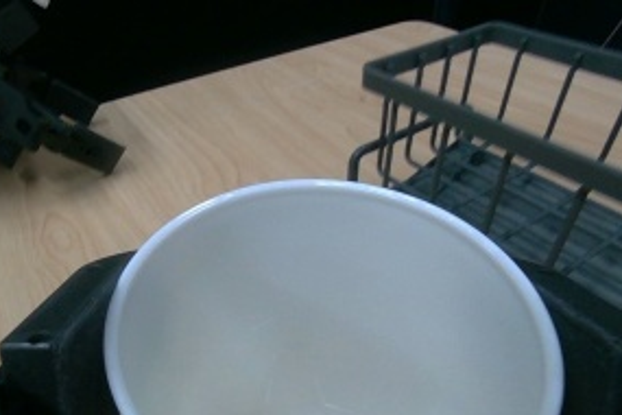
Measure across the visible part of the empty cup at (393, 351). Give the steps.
True size ≈ 6.9 cm
Edge pixels: (105, 351), (559, 351)
Size in pixels = 559 − 105 = 454 px
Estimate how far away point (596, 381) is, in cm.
6.8
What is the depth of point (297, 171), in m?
0.336
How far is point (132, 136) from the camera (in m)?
0.392
